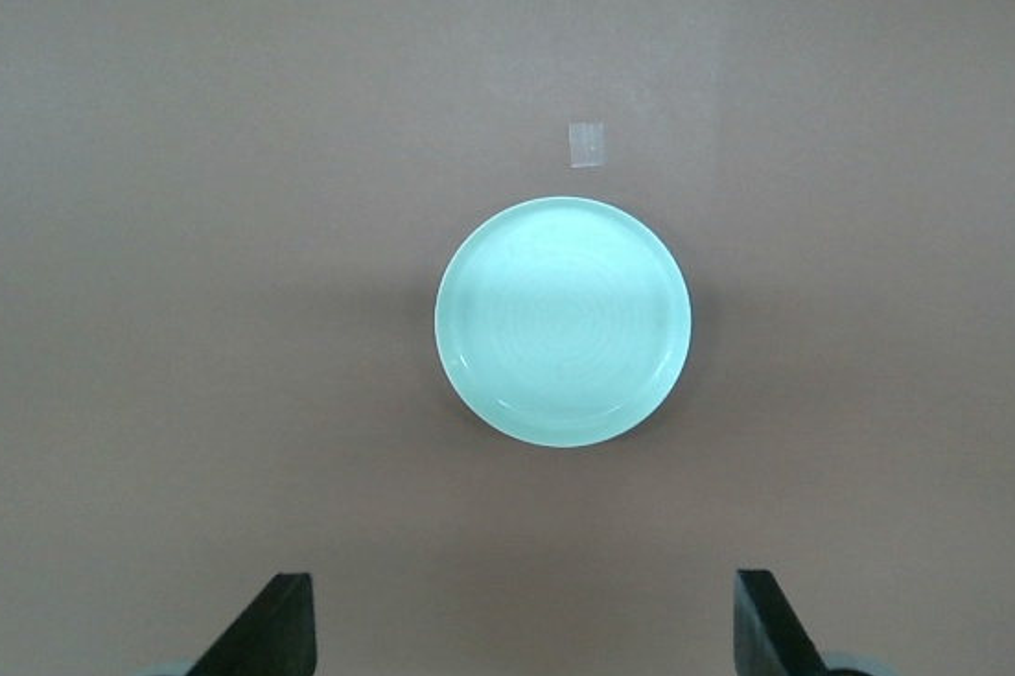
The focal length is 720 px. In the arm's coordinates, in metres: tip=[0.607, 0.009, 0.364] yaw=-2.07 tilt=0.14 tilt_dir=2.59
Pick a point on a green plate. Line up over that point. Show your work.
Green plate: at (560, 299)
Where the gripper would land: (558, 291)
Gap right in the picture ≈ 0.002 m
Gap up in the picture ≈ -0.006 m
Picture right, in the arm's axes = (cos(yaw), sin(yaw)) = (cos(-2.07), sin(-2.07)) = (-0.479, -0.878)
Picture up, in the arm's axes = (-sin(yaw), cos(yaw)) = (0.878, -0.479)
Move = gap right × picture right + gap up × picture up = 0.002 × (-0.479, -0.878) + (-0.006) × (0.878, -0.479) = (-0.006, 0.001) m
Target = tip + move = (0.607, 0.009) + (-0.006, 0.001) = (0.601, 0.010) m
Length of the move = √((-0.006)² + 0.001²) = 0.006 m
Lined up to begin with (within 0.02 m)? 0.006 < 0.02, so yes
